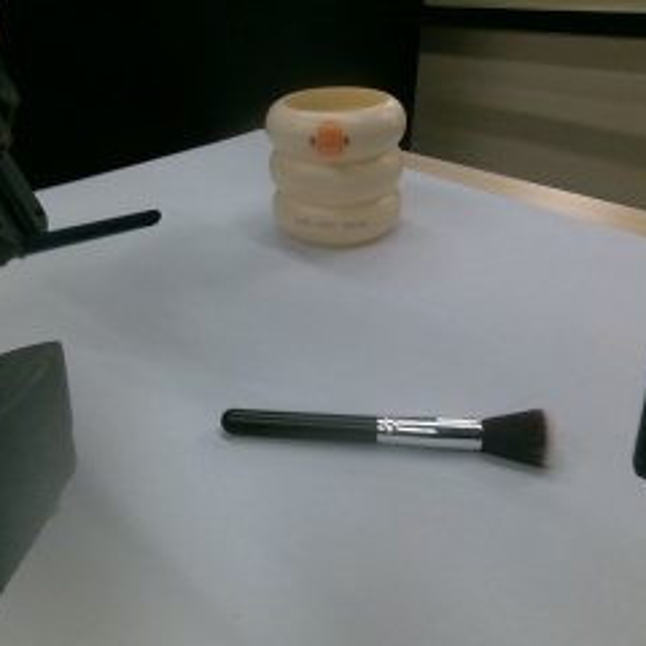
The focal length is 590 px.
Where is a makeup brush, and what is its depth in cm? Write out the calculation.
Pixel: (510, 437)
Endpoints: (273, 437), (545, 437)
Apparent span = 545 − 273 = 272 px
Actual span ≈ 12.0 cm
Distance = focal length × actual span ÷ apparent span = 590 × 12.0 ÷ 272 = 26.0 cm
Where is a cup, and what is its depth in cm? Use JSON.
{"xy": [335, 127], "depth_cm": 39.0}
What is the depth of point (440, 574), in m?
0.212
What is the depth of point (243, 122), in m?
1.123
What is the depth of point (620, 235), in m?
0.437
